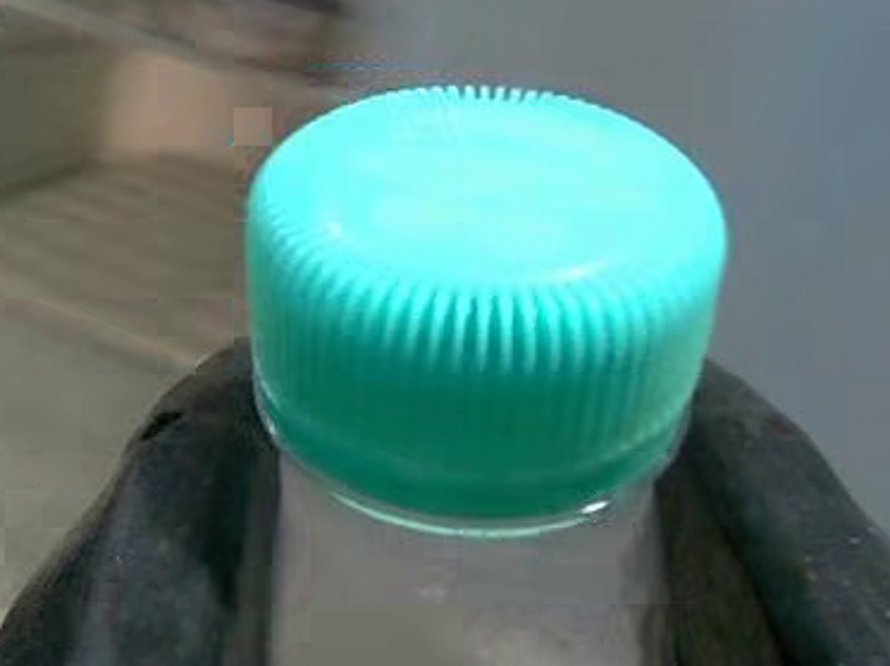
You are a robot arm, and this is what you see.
teleop here, will the teal ribbed cap at 485,266 fit between the pads at 0.014 m open? (Y/N)
Answer: N
